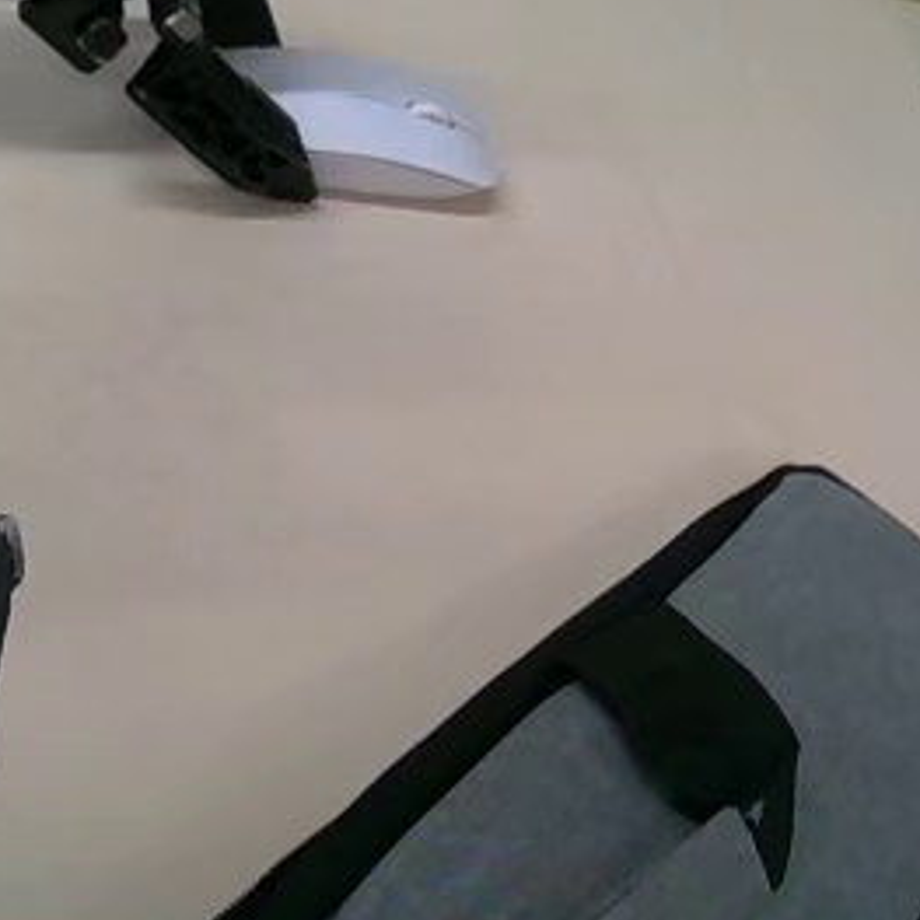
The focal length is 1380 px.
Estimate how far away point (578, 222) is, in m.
0.463
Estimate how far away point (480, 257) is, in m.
0.433
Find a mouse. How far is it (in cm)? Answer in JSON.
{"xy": [390, 134], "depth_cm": 43.4}
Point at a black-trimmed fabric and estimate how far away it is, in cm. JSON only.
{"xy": [708, 736], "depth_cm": 28.4}
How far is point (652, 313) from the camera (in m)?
0.439
